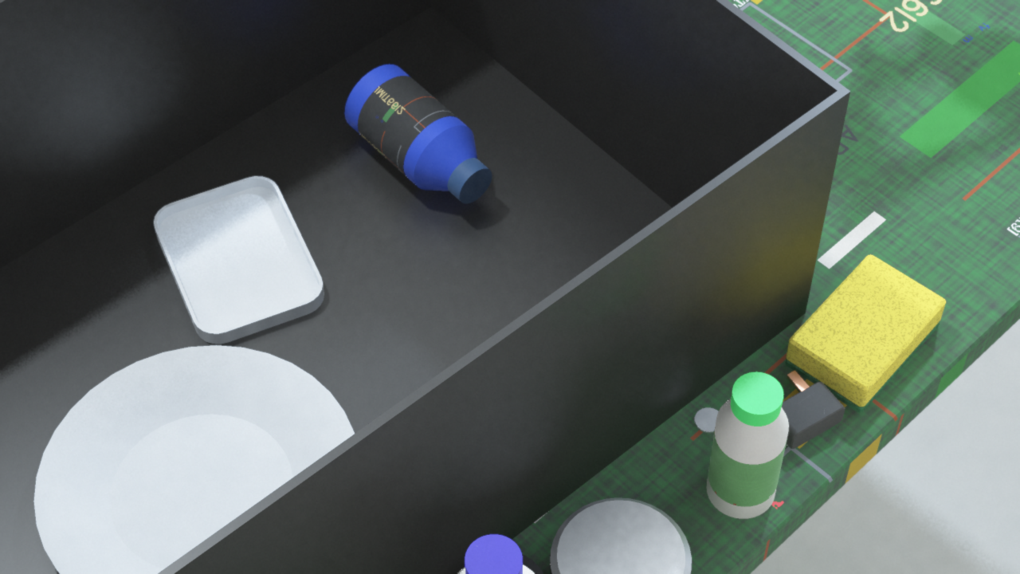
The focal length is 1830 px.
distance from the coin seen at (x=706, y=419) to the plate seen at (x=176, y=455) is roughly 0.3 m
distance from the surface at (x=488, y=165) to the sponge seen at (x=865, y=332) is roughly 0.3 m
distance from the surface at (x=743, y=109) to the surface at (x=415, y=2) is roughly 0.3 m
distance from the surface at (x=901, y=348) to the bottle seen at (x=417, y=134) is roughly 0.4 m
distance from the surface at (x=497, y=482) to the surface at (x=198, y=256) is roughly 0.3 m
